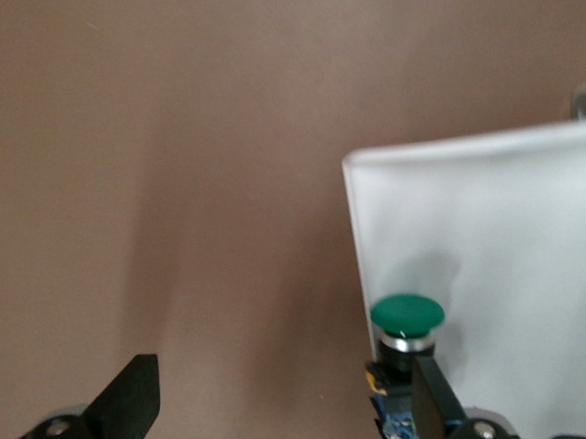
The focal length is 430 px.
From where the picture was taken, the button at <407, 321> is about 223 mm away.
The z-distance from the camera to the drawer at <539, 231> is 230 mm.
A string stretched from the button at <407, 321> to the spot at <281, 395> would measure 184 mm.
